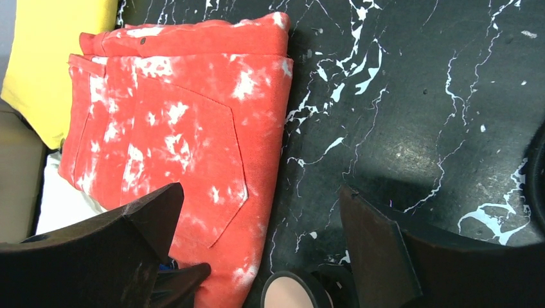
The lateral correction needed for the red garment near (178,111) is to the left.
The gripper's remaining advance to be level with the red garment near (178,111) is 12 cm.
